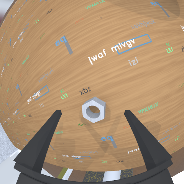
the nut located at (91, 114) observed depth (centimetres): 12.7
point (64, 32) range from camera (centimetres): 11.3
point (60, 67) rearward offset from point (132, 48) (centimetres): 3.4
